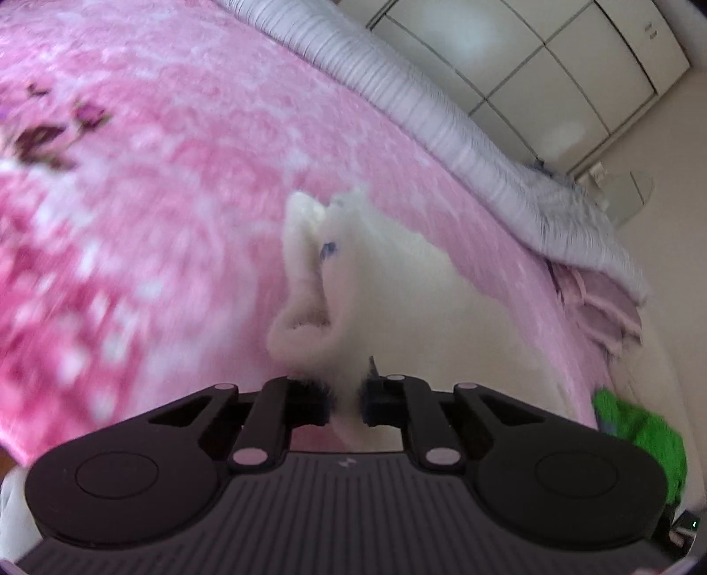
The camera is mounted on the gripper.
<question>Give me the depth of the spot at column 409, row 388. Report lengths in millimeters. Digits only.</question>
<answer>97</answer>
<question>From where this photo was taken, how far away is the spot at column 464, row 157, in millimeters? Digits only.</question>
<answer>735</answer>
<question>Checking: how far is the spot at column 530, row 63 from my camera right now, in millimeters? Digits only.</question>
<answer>1534</answer>
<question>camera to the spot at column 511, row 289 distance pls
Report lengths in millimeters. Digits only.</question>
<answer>597</answer>
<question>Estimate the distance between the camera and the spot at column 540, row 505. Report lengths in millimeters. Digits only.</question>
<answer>40</answer>
